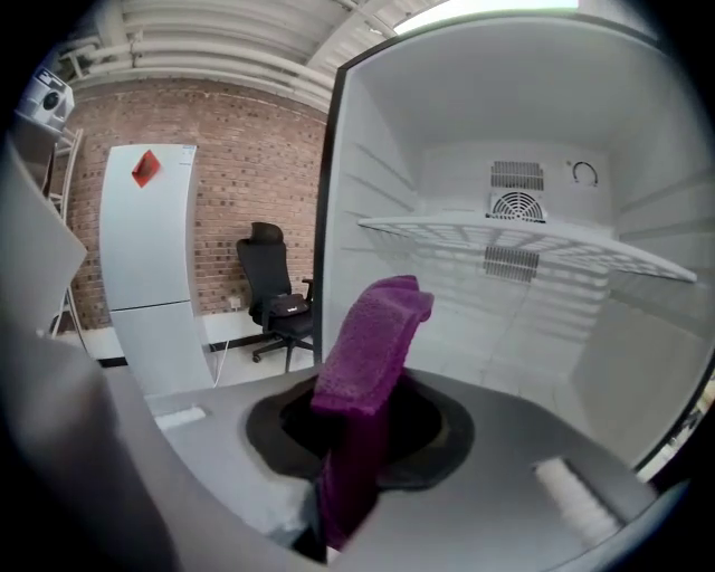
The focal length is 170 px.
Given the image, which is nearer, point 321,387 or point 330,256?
point 321,387

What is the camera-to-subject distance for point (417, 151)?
9.75 inches

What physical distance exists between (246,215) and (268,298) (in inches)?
30.17

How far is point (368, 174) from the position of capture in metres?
0.18

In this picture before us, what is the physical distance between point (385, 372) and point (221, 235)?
158.0cm

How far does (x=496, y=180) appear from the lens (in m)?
0.21

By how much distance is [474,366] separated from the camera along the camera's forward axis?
0.787 ft

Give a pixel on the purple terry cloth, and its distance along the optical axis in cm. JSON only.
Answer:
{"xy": [369, 359], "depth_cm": 8.0}

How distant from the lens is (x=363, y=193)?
0.18 meters

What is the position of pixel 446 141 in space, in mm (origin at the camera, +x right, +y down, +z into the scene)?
(156, -259, 233)

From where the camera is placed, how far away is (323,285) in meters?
0.17

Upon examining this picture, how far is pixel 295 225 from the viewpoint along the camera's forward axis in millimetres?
1498

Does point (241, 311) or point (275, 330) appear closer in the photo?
point (275, 330)

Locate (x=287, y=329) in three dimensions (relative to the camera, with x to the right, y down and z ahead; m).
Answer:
(-0.486, 0.305, 1.052)

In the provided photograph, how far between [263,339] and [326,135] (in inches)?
68.12

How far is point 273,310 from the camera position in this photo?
1027 mm

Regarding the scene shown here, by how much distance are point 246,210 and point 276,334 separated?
116.4 centimetres

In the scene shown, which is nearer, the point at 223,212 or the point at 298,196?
the point at 223,212
